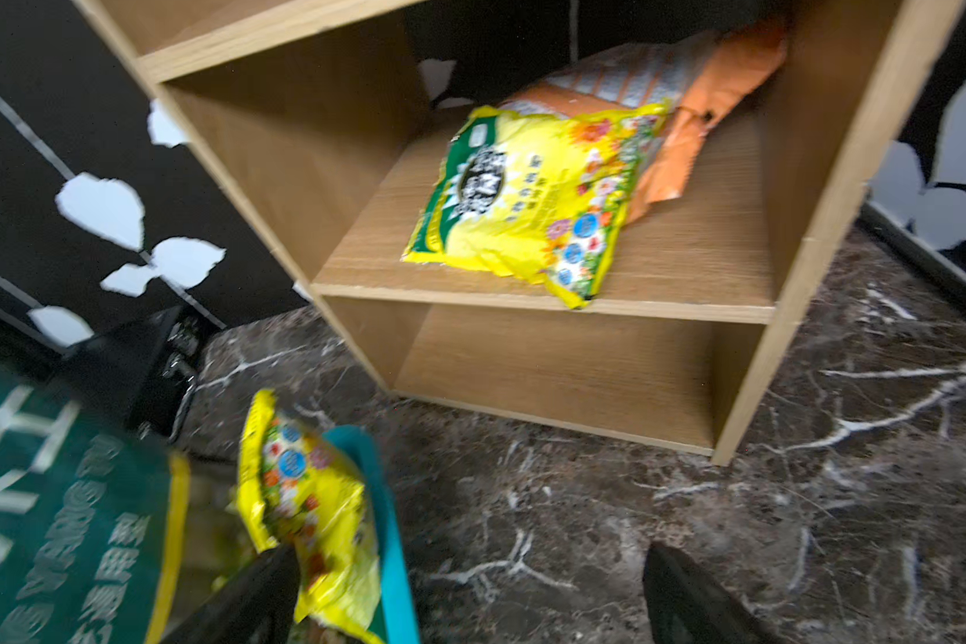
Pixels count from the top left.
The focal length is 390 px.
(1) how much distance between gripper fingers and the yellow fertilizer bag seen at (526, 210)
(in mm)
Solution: 193 mm.
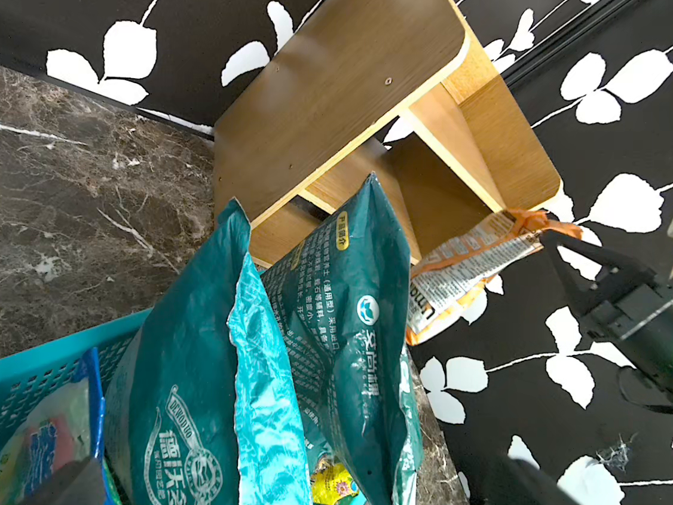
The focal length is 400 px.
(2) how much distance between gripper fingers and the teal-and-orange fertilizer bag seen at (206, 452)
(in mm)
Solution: 85 mm.
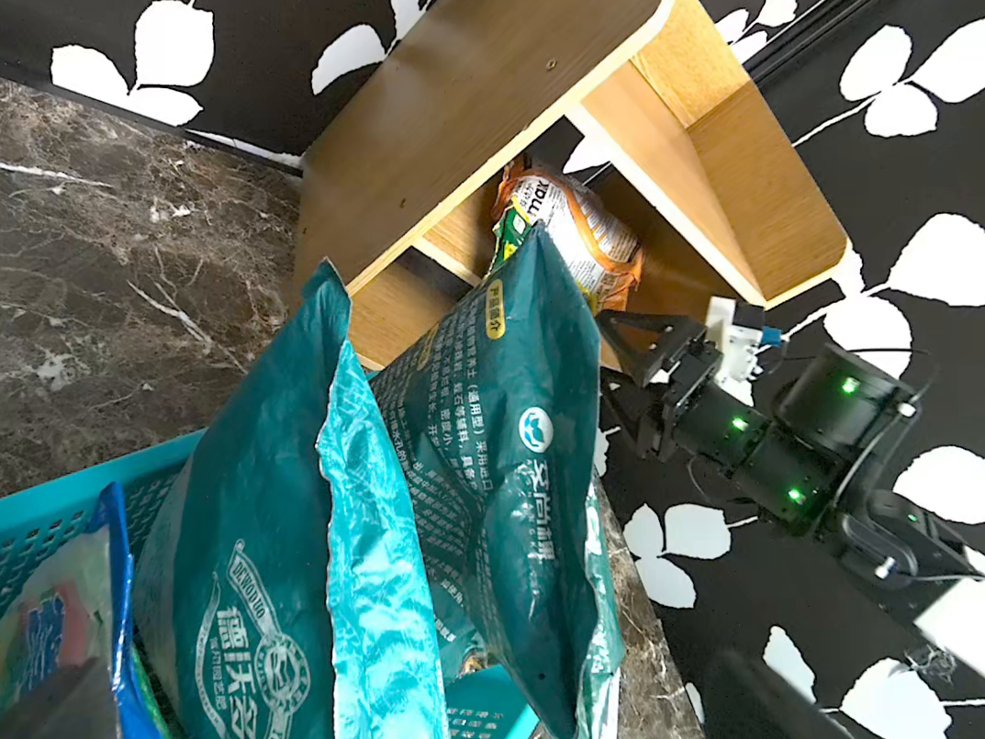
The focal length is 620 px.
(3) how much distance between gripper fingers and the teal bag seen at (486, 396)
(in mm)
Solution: 181 mm.
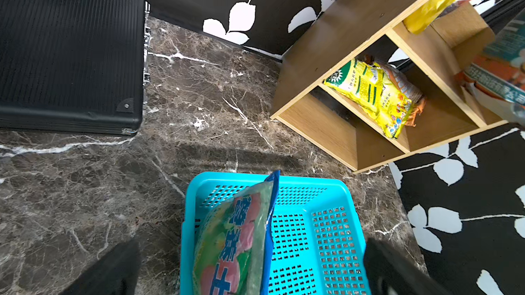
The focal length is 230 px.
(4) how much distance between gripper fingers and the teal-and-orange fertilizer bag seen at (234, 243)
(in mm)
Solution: 130 mm.
